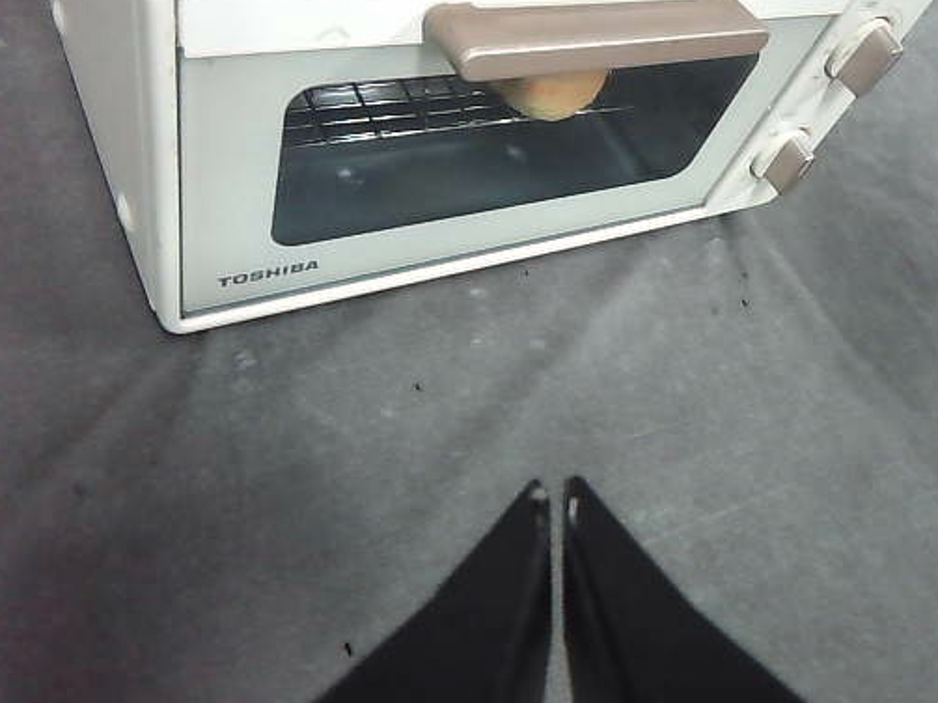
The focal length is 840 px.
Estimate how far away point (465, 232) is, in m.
0.408
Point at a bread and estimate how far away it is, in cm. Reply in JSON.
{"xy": [560, 94], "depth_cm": 37.8}
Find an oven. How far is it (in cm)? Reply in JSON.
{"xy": [228, 170], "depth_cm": 29.6}
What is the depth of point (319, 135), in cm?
44.8
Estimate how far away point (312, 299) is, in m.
0.387
